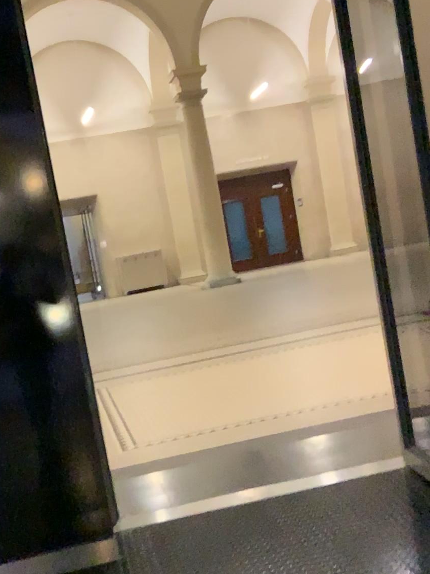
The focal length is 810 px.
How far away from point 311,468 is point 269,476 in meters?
0.20

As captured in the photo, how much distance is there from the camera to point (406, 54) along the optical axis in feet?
9.65

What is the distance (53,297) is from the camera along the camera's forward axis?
3.08 metres

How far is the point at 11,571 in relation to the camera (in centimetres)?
302

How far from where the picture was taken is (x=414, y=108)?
2.95 m

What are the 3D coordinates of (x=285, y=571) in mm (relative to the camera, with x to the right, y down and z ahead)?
(247, 1006, 2858)

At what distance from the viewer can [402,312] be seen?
3720 mm

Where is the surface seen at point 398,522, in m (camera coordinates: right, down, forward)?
(0.70, 0.89, 3.11)

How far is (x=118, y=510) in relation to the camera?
364 cm

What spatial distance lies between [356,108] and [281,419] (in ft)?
6.68

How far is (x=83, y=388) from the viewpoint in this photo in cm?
313

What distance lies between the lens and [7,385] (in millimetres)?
3021

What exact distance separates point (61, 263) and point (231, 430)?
2.03 metres

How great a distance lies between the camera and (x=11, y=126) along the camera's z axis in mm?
2992

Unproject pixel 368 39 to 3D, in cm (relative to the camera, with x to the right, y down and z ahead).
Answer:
(89, -144, 482)
